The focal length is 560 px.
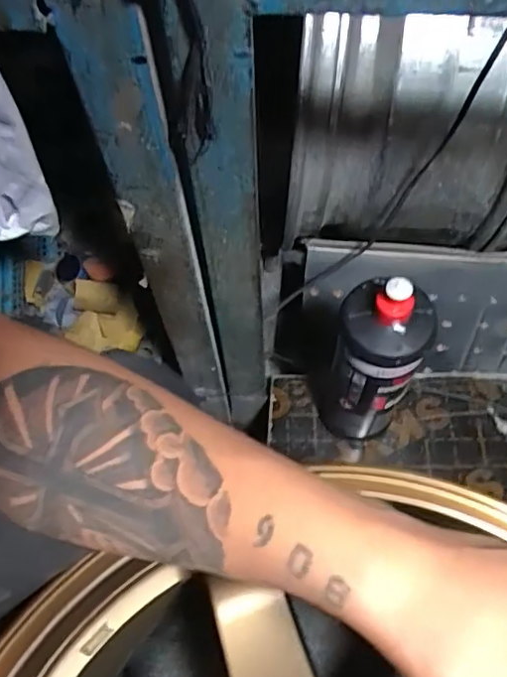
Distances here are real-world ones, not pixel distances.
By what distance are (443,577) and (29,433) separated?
177 millimetres

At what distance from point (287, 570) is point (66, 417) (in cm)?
11.5

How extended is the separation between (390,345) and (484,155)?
0.824 ft

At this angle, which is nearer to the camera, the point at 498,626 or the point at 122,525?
the point at 498,626

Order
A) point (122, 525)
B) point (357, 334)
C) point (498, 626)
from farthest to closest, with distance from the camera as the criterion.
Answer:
point (357, 334)
point (122, 525)
point (498, 626)

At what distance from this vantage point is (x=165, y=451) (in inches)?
9.34

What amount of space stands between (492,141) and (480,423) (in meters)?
0.318

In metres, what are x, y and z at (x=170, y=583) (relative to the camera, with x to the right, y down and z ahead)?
(-0.057, 0.168, 0.387)

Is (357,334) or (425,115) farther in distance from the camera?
(425,115)

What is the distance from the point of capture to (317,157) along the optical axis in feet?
1.854

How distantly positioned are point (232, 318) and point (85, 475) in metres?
0.315

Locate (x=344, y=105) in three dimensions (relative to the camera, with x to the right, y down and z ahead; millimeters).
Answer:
(87, -221, 538)

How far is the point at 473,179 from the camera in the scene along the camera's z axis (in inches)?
23.09

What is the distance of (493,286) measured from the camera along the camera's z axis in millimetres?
709

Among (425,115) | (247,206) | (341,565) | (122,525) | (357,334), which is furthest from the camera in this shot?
(425,115)

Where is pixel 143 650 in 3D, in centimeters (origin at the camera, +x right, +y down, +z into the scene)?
(-11.5, 32.5, 58.8)

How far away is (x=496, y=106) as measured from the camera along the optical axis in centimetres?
55.9

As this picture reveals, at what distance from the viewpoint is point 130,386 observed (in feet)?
0.860

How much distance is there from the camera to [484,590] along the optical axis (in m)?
0.184

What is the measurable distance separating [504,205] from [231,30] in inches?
16.75

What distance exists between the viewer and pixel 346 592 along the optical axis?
0.196 meters

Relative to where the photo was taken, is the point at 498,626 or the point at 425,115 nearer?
the point at 498,626

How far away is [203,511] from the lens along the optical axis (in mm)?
225
